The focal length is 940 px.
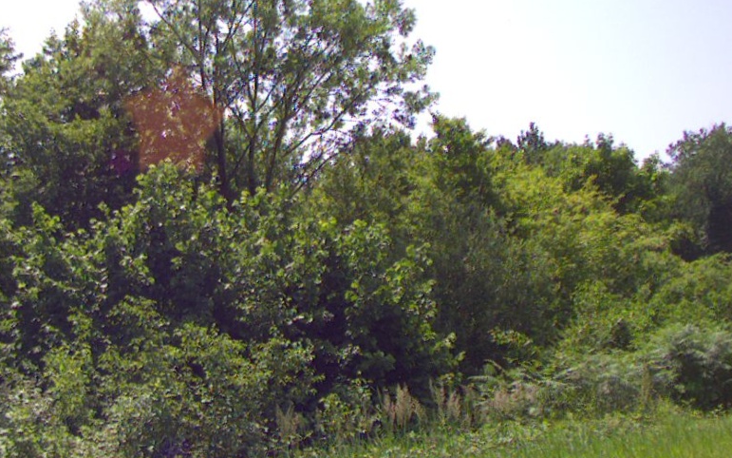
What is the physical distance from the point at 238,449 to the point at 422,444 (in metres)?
2.01

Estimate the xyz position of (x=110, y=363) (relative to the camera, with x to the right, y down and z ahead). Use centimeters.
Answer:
(-319, 162, 1147)

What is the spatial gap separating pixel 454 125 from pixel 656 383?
11375 mm

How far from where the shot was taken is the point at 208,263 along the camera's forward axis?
13063 mm

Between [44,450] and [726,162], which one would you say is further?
[726,162]

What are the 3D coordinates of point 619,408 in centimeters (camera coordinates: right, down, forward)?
(338, 241, 1410)

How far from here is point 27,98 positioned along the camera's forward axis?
2068 cm

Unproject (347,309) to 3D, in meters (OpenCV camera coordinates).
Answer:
(-0.30, 1.07, 13.41)

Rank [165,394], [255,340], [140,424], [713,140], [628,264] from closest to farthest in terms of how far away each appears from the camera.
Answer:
[140,424] < [165,394] < [255,340] < [628,264] < [713,140]

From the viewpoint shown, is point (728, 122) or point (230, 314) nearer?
point (230, 314)

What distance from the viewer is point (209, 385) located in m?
10.8

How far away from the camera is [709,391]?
53.4 feet

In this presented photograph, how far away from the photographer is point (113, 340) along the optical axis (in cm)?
1277

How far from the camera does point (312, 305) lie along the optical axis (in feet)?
43.7

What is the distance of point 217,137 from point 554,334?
8312 mm

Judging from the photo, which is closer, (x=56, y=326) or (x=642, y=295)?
(x=56, y=326)

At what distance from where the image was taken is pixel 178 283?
43.4 ft

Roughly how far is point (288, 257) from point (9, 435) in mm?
5961

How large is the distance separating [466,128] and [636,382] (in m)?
10.5

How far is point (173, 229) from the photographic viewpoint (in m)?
13.5

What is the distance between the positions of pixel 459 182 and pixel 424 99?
2.13 metres

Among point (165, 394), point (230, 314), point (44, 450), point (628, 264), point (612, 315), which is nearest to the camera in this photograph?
point (44, 450)

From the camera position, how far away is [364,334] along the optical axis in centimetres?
1321
